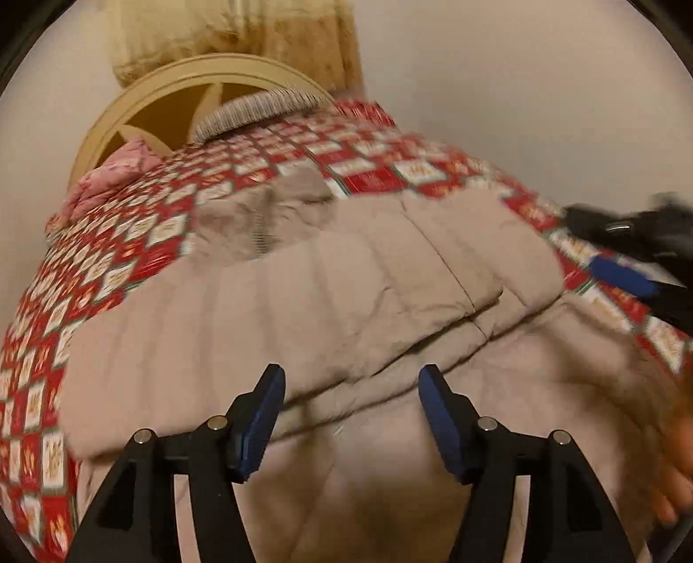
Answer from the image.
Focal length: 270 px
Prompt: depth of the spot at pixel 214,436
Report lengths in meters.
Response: 0.063 meters

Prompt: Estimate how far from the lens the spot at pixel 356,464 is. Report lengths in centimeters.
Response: 13.0 centimeters

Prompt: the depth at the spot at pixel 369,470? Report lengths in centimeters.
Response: 12.6 centimeters

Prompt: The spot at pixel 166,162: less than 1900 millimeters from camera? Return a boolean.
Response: true

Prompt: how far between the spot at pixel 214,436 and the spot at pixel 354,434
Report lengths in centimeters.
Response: 10.4 centimeters

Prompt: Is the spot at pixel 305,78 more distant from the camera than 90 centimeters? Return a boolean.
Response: true

